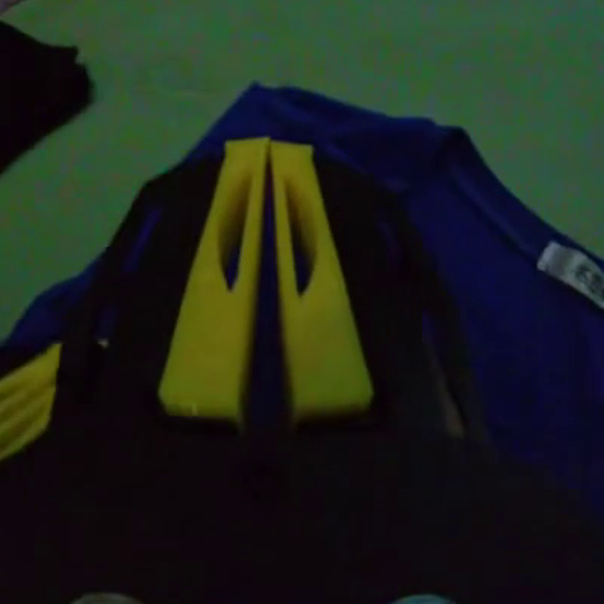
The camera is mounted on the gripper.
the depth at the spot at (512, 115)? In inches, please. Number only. 13.9
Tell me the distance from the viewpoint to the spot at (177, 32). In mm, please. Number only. 452
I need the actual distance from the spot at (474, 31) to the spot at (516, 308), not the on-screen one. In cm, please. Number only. 34.0
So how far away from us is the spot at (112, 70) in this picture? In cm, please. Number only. 43.5
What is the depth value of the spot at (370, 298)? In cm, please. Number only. 8.1
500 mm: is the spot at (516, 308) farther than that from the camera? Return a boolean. false
